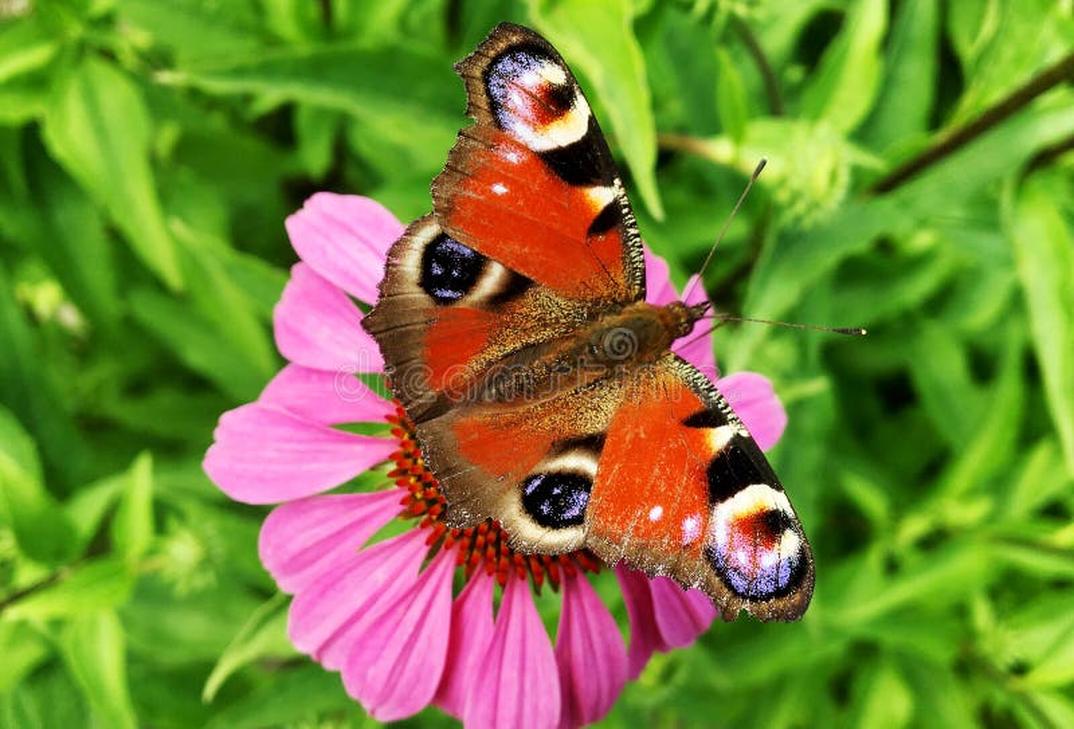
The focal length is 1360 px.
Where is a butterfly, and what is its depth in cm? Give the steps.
Pixel: (572, 357)
Edge pixels: (455, 67), (725, 615)
Apparent size = sqrt((725 - 455)**2 + (615 - 67)**2) = 611 px
Physical size ~ 5.2 cm
Depth = focal length * physical size / apparent size = 1360 * 5.2 / 611 = 11.6 cm
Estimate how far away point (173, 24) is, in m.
0.152
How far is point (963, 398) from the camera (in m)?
0.177
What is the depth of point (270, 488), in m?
0.123
